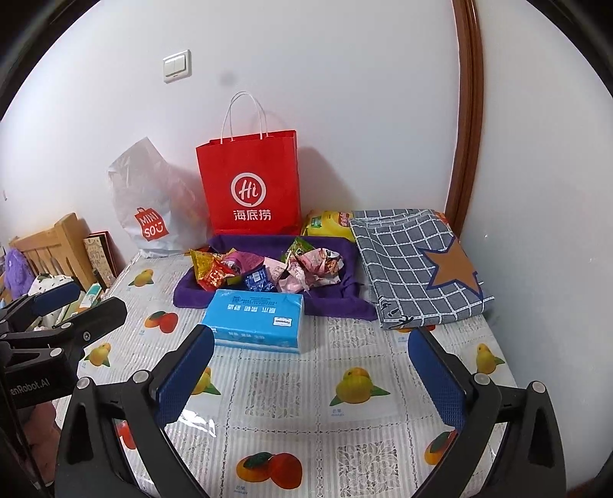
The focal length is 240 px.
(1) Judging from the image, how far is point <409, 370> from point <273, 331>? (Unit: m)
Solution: 0.219
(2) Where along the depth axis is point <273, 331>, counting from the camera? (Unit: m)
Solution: 0.324
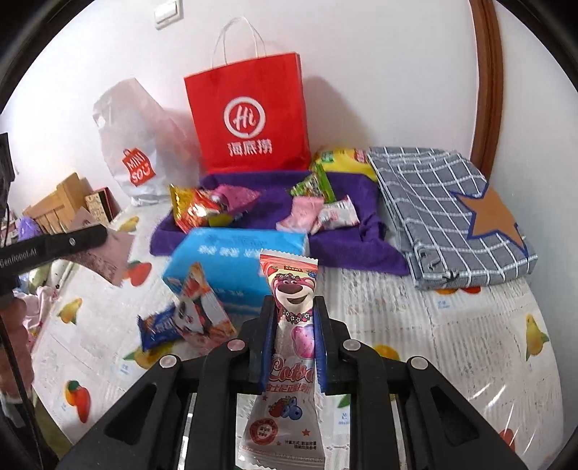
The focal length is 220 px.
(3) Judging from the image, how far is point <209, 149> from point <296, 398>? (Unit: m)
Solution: 0.475
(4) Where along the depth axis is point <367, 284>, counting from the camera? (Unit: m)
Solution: 0.255
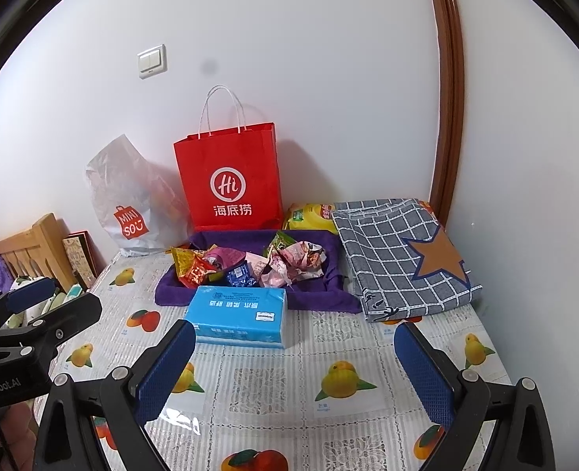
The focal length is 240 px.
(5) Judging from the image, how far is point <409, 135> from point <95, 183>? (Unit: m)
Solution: 0.816
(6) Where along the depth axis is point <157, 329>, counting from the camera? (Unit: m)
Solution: 0.377
